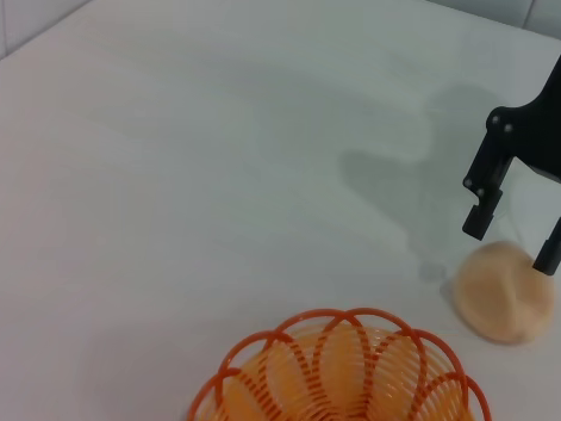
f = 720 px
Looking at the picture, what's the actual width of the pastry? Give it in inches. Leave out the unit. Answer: 2.5
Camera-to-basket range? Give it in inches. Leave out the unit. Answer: 14.6
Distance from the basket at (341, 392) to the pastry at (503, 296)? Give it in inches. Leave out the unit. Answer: 4.9
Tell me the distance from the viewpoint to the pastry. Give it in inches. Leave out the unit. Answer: 17.3
